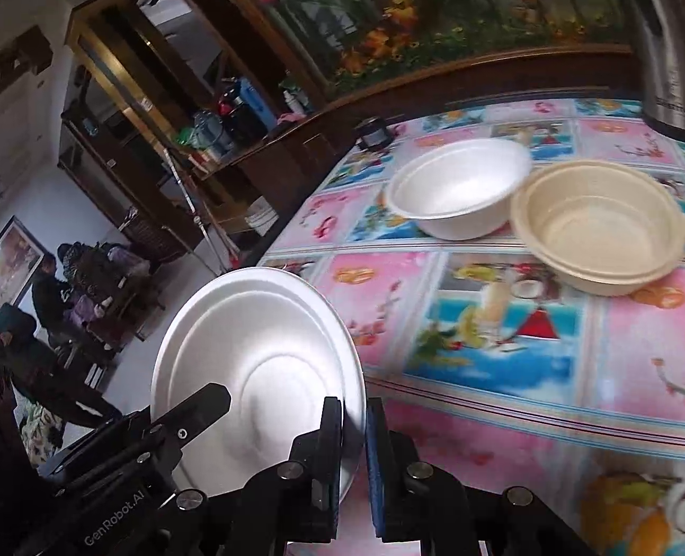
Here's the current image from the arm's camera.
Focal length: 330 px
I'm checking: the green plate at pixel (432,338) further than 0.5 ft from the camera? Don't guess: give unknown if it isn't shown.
unknown
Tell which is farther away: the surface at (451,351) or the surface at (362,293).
surface at (362,293)
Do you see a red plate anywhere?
no
